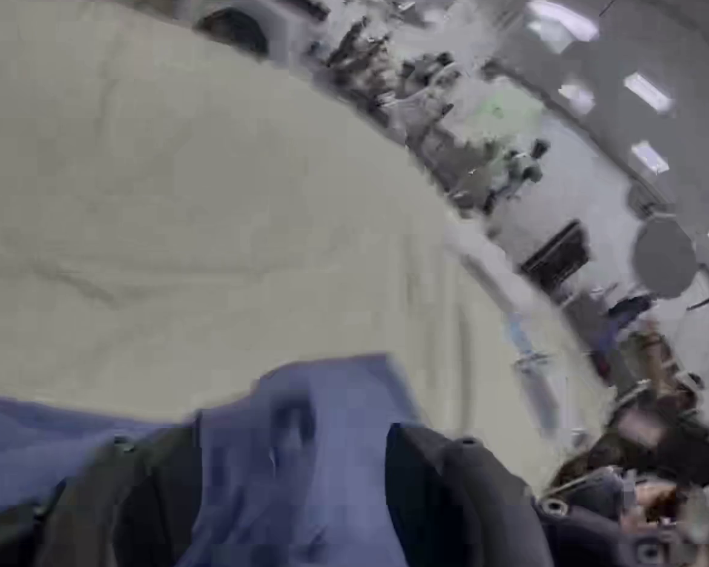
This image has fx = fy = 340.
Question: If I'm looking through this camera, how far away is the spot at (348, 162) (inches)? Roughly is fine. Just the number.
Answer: 24

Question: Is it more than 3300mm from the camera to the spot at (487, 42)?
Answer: yes

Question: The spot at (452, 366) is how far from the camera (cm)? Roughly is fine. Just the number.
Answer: 41

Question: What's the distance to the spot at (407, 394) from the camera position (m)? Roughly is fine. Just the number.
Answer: 0.31

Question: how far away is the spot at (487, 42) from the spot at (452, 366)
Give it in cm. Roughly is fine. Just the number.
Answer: 661

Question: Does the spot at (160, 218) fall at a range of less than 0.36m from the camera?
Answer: yes

